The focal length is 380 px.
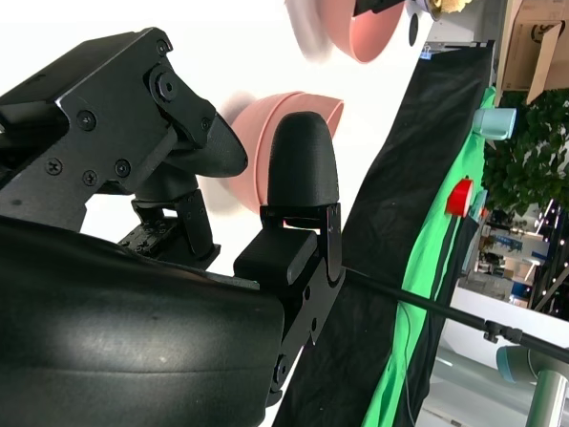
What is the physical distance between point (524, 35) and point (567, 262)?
6.228 metres

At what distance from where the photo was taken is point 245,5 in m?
0.320

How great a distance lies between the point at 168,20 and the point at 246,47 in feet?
0.290

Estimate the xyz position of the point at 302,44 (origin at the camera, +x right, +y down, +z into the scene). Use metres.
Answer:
(0.019, -0.183, 0.407)

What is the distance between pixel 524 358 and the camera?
3.806 feet

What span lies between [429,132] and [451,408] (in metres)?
1.380

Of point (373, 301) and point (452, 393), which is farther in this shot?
point (452, 393)

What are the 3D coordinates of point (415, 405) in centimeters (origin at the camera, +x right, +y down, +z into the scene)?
(37.6, 55.1, 106.4)

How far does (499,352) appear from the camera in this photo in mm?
1221

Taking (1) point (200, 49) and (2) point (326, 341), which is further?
(2) point (326, 341)

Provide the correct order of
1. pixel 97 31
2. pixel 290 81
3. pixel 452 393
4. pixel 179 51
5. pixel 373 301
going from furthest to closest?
pixel 452 393, pixel 373 301, pixel 290 81, pixel 179 51, pixel 97 31

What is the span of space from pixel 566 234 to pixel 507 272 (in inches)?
53.99

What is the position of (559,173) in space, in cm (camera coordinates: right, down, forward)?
(248.6, -36.2, 331.0)

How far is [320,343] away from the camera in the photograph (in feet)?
2.781

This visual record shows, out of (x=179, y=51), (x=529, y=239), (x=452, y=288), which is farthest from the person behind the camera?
(x=529, y=239)

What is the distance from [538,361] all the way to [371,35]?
116.4 centimetres

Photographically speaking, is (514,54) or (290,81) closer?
(290,81)

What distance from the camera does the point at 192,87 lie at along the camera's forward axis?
0.952 ft

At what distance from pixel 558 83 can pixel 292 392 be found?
1903mm

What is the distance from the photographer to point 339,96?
20.12 inches

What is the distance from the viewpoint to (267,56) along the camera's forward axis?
0.361 metres

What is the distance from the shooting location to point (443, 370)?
1467 millimetres

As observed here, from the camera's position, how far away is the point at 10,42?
0.186 meters
